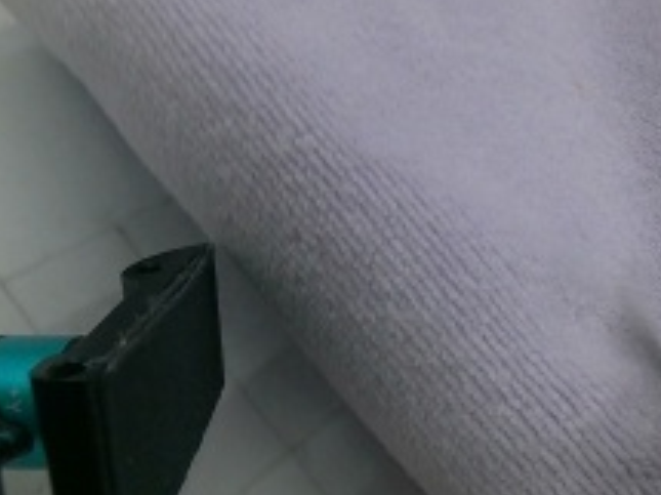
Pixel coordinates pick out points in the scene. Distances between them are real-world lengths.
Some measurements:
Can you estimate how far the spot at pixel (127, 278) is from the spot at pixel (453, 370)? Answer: 1.6 in
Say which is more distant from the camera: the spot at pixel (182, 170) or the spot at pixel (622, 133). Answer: the spot at pixel (622, 133)
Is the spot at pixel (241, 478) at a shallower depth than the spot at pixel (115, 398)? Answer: no
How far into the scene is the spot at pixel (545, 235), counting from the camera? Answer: 3.9 in
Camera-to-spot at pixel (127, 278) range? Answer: 3.3 in
